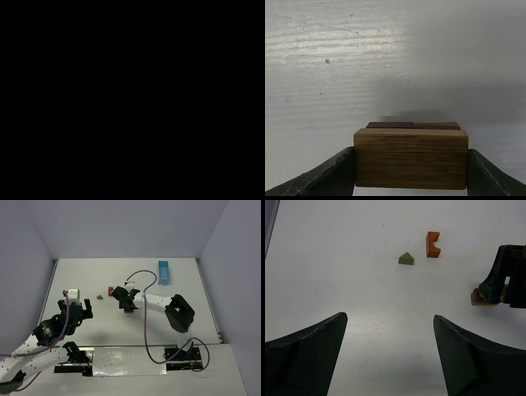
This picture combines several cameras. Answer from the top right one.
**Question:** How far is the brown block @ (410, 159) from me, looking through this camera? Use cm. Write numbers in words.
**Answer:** fourteen centimetres

